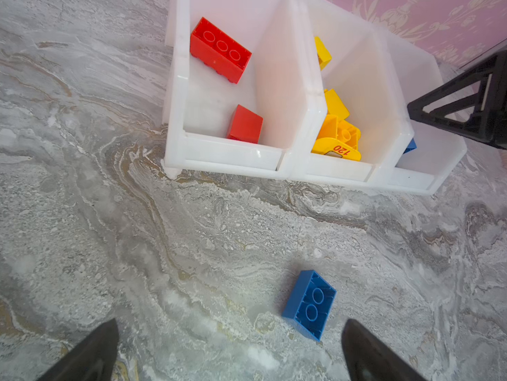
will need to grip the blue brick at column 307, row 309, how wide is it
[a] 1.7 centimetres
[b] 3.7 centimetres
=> b
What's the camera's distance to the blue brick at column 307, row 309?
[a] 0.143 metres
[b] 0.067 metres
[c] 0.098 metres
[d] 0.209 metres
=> d
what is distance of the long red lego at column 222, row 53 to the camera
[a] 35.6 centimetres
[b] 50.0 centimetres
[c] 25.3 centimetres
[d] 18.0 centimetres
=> c
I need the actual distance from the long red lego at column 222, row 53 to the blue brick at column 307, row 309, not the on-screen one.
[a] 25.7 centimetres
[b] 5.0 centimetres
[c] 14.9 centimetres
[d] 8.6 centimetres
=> a
